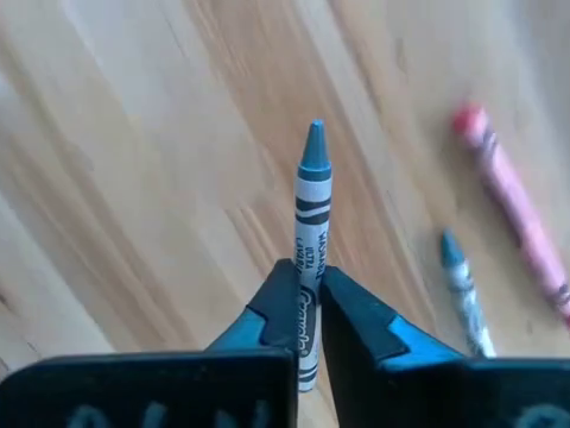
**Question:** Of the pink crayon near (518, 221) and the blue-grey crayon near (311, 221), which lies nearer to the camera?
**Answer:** Going with the blue-grey crayon.

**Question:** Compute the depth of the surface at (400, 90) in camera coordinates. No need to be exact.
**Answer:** It's about 5 in away.

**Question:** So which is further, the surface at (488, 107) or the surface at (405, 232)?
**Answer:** The surface at (405, 232) lies farther out.

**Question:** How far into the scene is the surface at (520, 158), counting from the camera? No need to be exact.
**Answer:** 5 in from the camera.

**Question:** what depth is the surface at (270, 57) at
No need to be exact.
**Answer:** Roughly 5 in from the viewpoint.

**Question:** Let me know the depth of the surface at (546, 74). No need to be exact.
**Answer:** It's roughly 5 in from the lens.

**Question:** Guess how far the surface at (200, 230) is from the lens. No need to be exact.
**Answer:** About 7 in from the camera.

